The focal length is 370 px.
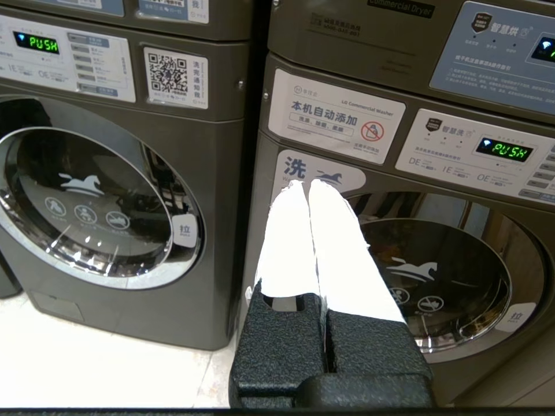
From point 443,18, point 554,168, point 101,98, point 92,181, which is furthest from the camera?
point 92,181

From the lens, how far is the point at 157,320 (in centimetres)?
111.0

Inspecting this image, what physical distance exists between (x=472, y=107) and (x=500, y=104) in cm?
3.3

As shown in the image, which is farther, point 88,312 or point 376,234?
point 88,312

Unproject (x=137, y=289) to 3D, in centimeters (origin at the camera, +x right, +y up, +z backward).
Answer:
(-37.5, -21.7, -100.1)

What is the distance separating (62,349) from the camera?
1.17 m

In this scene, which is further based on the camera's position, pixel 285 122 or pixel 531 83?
pixel 285 122

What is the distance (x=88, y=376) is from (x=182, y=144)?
2.857 ft

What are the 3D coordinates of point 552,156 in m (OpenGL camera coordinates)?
(0.385, 0.072, -0.525)

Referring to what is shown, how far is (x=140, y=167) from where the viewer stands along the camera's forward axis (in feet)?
2.41

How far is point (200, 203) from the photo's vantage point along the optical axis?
778mm

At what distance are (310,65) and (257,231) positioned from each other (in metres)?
0.37

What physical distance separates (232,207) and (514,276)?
56.9 centimetres

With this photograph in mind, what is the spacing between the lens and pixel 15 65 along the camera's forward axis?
61.2 centimetres

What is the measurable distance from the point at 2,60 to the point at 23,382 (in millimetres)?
948

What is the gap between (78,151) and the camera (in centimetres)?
74.1

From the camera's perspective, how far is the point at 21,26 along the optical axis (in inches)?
22.27

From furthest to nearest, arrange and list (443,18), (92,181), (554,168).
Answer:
(92,181)
(554,168)
(443,18)

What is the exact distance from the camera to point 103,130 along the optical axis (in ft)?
2.25

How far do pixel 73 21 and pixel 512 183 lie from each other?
695mm

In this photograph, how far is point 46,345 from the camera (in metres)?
1.18

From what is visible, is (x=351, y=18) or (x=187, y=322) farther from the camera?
(x=187, y=322)

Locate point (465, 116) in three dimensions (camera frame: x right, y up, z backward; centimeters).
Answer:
(25.5, 12.4, -51.0)
